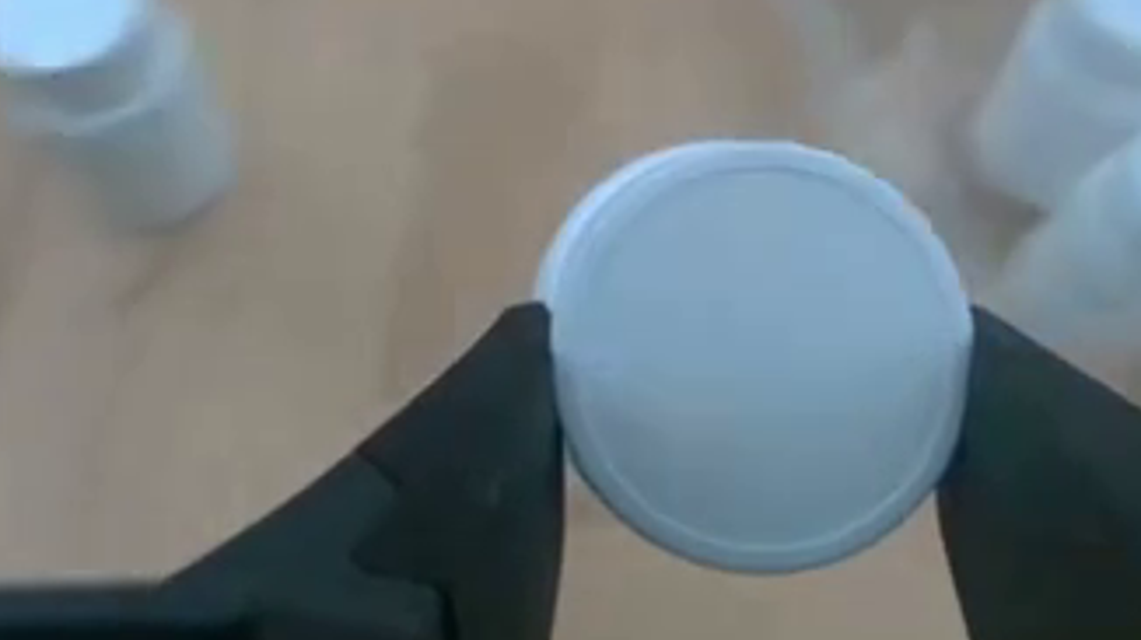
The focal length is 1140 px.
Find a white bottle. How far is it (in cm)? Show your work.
Pixel: (754, 403)
Edges: (723, 143), (805, 569)
Size in pixels = √((805 − 723)² + (569 − 143)²) = 434 px
True size ≈ 3.5 cm
Distance = focal length × true size ÷ size in pixels = 1140 × 3.5 ÷ 434 = 9.2 cm
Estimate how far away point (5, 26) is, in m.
0.230
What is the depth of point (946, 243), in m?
0.296
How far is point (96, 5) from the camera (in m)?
0.234
